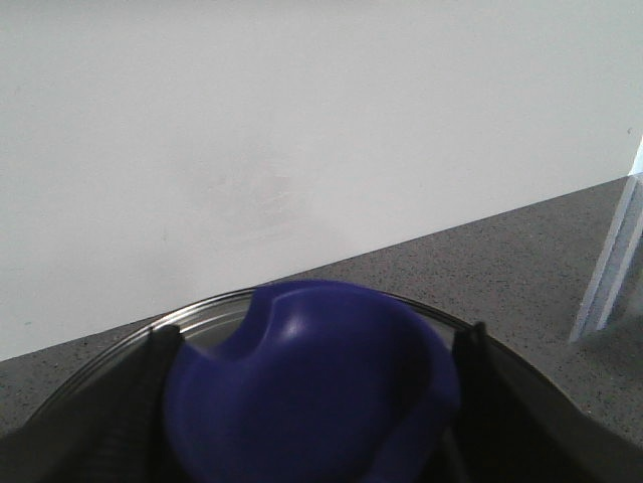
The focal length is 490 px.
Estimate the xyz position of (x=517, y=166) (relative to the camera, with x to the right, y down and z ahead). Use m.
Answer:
(0.203, -0.057, 0.517)

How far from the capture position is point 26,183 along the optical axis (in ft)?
1.009

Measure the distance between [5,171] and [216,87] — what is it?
0.451 feet

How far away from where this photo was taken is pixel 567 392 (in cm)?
33.7

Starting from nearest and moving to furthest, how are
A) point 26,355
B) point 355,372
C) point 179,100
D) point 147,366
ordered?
point 147,366 < point 355,372 < point 179,100 < point 26,355

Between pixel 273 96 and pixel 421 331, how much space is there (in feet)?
0.903

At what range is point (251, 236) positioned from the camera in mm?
405

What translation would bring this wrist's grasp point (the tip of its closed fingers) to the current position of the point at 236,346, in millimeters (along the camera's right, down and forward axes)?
(-20, -4, 1)

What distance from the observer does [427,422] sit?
0.100 m

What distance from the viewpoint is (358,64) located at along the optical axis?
376 millimetres

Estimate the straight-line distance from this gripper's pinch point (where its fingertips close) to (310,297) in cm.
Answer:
1.6

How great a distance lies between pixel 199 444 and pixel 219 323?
9.9 cm

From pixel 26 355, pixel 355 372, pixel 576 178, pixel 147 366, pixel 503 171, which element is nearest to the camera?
pixel 147 366

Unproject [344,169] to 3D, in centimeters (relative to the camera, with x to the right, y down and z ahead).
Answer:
(1.9, -4.4, 41.7)

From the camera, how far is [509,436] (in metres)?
0.090

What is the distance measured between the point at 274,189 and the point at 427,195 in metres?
0.162

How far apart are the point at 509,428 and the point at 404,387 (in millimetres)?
25

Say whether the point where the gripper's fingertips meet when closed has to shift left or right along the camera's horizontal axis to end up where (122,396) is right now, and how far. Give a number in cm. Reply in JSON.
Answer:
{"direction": "left", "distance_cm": 3.3}

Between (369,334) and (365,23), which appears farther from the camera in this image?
(365,23)

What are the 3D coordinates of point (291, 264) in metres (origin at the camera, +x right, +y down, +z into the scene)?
(-0.027, 0.038, 0.439)

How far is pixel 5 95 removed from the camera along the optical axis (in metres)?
0.281

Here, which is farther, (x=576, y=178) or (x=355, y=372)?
(x=576, y=178)

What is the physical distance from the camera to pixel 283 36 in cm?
34.0

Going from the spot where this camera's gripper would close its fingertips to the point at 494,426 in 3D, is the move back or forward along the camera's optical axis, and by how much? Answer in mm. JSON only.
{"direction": "back", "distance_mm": 20}

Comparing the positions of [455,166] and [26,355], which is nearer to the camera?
[26,355]

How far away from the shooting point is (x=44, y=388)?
0.332m

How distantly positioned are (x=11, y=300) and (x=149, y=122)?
15.3 cm
